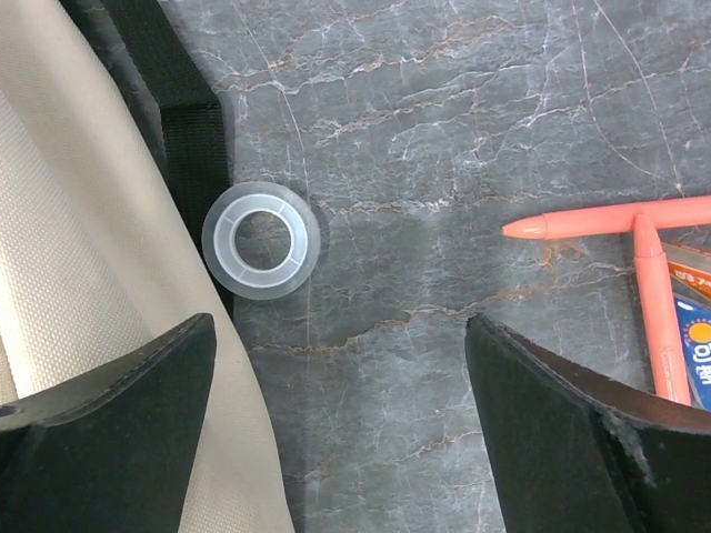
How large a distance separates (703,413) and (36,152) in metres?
0.178

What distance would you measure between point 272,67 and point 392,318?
0.391ft

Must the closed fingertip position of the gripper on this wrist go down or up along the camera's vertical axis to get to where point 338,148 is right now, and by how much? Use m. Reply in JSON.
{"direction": "up", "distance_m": 0.068}

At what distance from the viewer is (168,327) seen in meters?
0.169

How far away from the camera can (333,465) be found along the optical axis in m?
0.217

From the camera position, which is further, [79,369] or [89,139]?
[89,139]

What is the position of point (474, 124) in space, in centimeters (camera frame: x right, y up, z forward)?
(5.0, 5.9, 20.1)

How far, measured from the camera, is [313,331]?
0.697ft

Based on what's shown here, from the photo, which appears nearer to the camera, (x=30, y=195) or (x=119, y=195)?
(x=30, y=195)

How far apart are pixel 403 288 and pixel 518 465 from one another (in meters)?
0.110

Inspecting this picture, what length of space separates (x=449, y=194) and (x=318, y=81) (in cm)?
7.3

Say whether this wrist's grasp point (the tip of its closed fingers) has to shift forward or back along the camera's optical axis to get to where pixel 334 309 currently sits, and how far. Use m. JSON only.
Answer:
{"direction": "forward", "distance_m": 0.062}

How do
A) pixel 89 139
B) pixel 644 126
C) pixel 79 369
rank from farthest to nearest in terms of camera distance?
1. pixel 644 126
2. pixel 89 139
3. pixel 79 369

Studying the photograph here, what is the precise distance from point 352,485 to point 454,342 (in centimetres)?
8.1

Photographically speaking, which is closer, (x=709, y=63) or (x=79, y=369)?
(x=79, y=369)

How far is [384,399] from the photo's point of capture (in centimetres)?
21.3

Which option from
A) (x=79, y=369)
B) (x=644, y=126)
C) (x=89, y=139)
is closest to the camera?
(x=79, y=369)

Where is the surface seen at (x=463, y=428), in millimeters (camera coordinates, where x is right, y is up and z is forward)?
(48, -71, 213)

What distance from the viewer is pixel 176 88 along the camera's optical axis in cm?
19.1

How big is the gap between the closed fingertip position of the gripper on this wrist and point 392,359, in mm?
70

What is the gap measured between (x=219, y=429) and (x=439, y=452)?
0.101 meters

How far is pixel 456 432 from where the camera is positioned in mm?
213

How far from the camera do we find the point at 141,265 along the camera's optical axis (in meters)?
0.174

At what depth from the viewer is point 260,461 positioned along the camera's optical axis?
18.4 cm

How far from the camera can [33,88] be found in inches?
6.60

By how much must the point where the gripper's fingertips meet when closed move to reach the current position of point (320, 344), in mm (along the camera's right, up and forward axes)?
(-11, -17, 63)

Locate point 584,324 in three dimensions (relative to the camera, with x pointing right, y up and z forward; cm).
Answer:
(9.7, -2.5, 20.5)
